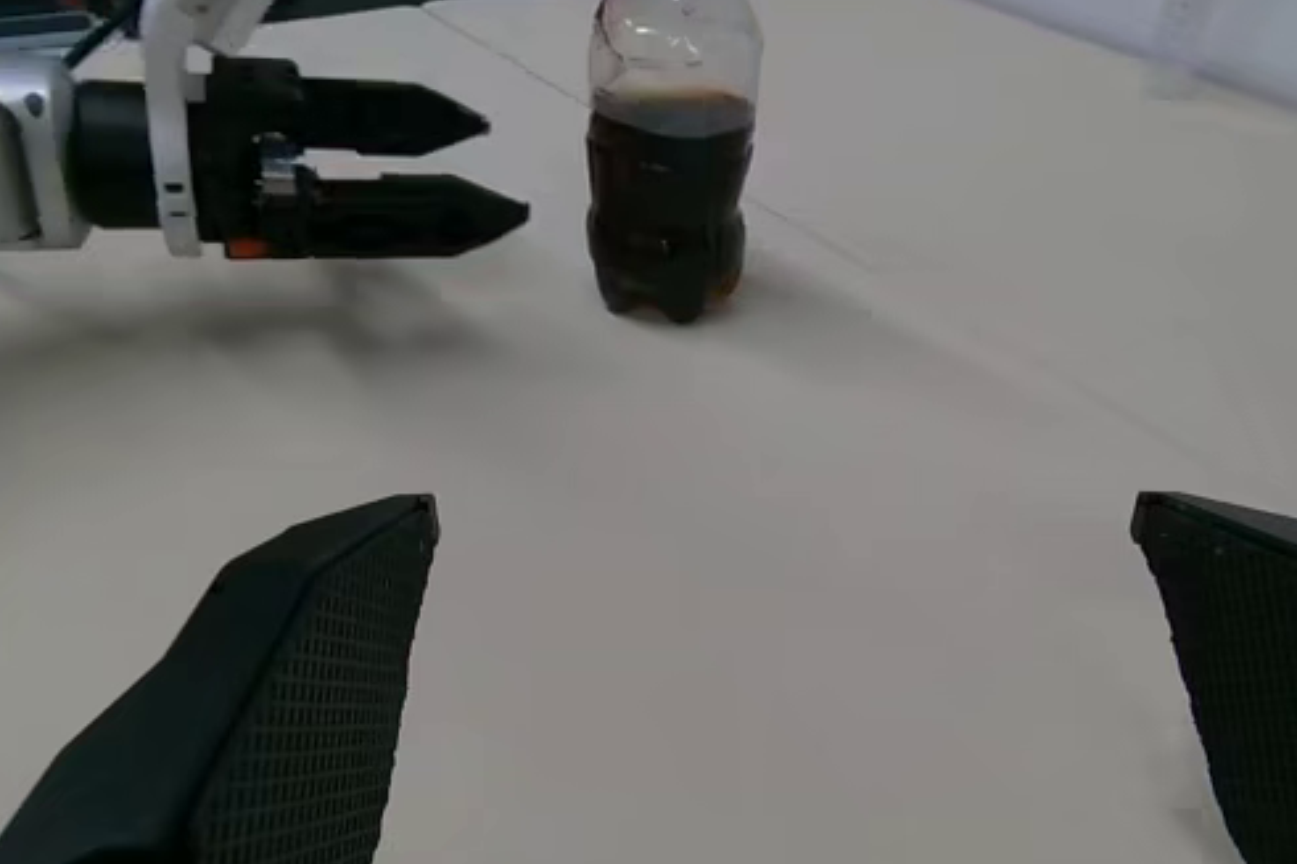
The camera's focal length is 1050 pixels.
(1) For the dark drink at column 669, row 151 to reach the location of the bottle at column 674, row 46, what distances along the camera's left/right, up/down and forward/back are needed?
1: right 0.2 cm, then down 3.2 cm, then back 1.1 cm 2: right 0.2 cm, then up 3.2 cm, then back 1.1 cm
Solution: 2: right 0.2 cm, then up 3.2 cm, then back 1.1 cm
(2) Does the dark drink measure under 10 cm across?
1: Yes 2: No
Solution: 1: Yes
